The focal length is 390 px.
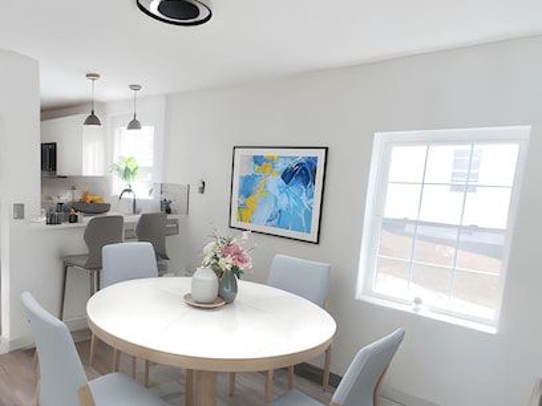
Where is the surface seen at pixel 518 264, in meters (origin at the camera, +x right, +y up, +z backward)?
(1.39, -0.37, -2.47)

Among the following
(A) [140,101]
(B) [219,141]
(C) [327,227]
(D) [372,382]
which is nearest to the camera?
(D) [372,382]

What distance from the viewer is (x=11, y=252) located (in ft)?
9.48

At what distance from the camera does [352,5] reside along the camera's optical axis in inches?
80.9

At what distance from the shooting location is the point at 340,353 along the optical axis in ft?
10.0

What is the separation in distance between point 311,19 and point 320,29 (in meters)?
0.16

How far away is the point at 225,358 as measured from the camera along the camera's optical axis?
1.55 m

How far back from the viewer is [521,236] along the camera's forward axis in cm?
247

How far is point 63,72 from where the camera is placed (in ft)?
11.1

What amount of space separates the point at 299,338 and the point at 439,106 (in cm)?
177

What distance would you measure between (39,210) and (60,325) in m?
2.17

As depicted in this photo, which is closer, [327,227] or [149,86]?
[327,227]

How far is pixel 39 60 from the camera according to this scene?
2985mm

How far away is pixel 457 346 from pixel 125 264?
230 centimetres

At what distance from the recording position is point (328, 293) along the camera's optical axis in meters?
3.07

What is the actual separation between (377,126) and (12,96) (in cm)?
273

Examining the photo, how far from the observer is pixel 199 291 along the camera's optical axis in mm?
2138

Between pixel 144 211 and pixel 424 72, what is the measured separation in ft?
10.1

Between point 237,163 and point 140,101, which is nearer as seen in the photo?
point 237,163

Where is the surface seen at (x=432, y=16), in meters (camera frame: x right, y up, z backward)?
(0.78, 0.91, -2.19)

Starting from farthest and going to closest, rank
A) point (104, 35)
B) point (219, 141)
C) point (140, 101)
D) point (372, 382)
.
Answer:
point (140, 101) → point (219, 141) → point (104, 35) → point (372, 382)

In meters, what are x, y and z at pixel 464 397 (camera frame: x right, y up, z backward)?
(1.20, -1.24, -2.61)
